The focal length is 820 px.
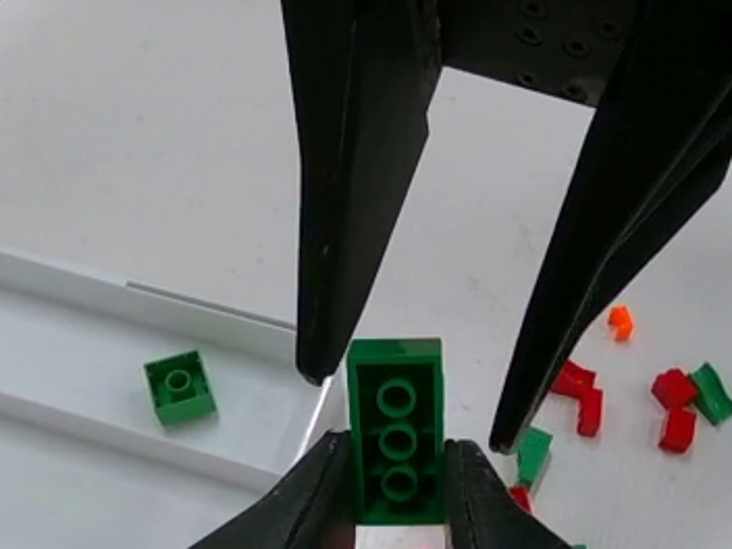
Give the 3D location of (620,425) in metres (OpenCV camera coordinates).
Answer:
(0.149, 0.088, 0.461)

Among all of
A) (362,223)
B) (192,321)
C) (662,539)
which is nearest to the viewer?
(362,223)

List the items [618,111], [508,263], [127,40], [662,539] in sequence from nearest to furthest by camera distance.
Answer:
[618,111], [662,539], [508,263], [127,40]

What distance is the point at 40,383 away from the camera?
479mm

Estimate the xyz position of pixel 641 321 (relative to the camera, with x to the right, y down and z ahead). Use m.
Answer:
(0.176, 0.030, 0.507)

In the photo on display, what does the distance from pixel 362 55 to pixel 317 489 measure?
0.068 meters

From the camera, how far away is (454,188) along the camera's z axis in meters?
0.580

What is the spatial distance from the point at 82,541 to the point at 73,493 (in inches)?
1.11

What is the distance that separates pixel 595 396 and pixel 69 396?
30.3 centimetres

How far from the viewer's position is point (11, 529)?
42.6 centimetres

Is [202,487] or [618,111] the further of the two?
[202,487]

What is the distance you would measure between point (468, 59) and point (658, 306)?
14.84 inches

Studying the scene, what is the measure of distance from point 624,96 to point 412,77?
48mm

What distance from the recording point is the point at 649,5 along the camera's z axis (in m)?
0.115

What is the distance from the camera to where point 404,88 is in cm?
15.5

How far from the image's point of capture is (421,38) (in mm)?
156

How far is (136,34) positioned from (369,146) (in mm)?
595

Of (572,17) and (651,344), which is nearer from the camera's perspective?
(572,17)

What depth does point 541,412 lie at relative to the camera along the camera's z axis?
46.7cm

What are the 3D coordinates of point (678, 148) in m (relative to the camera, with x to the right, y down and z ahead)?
(0.047, -0.019, 0.120)

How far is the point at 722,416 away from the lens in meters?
0.455

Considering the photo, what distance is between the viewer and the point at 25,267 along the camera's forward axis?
0.497 metres
